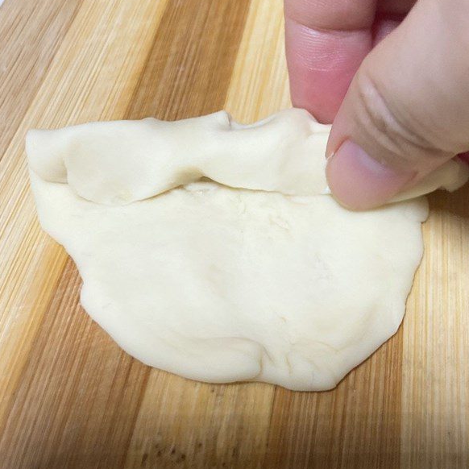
Operator: How far back from the lens is the dough near <226, 243>? Don't use digits.
Robot: Seven inches.
